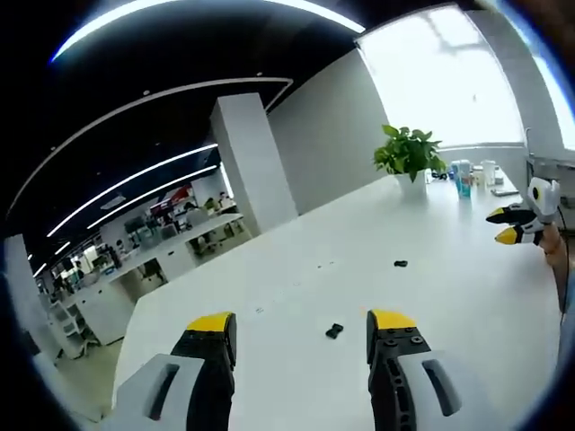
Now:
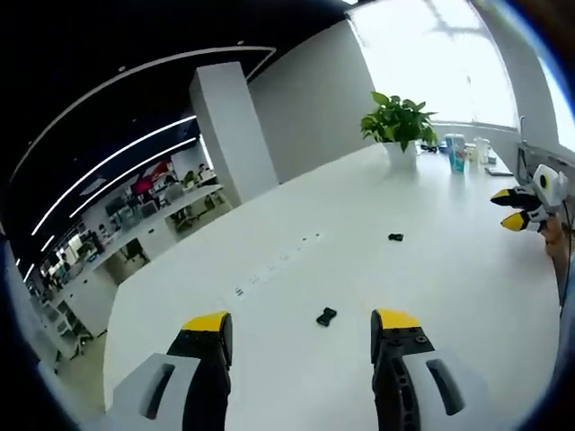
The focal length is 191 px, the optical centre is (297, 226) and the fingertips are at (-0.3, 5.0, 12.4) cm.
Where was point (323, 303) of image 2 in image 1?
[331, 320]
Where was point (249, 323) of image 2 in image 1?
[259, 337]
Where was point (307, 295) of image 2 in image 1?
[317, 314]
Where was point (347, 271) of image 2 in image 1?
[354, 294]
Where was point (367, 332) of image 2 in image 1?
[363, 334]
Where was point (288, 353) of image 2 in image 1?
[296, 362]
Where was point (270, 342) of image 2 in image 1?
[280, 353]
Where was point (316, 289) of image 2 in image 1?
[325, 309]
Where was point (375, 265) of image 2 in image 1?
[380, 288]
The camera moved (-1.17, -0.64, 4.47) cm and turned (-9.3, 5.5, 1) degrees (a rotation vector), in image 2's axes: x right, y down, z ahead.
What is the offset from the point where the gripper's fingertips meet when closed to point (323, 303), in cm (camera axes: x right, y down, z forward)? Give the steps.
In image 1: (331, 320)
Lens distortion: too large to triangulate
Estimated depth ≈ 28.6 cm
Right of the camera ≈ 4.2 cm
Down from the camera ≈ 12.4 cm
Offset = (right, down, depth) − fingertips = (4.2, 12.4, 28.6) − (-0.3, 5.0, 12.4) = (4.5, 7.4, 16.2) cm
Would closing now pinch that exact spot? no
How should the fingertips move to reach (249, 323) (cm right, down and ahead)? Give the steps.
In image 1: (259, 337)
Lens distortion: too large to triangulate
Estimated depth ≈ 28.6 cm
Right of the camera ≈ -8.1 cm
Down from the camera ≈ 16.5 cm
Offset = (right, down, depth) − fingertips = (-8.1, 16.5, 28.6) − (-0.3, 5.0, 12.4) = (-7.8, 11.5, 16.2) cm
Would closing now pinch that exact spot? no
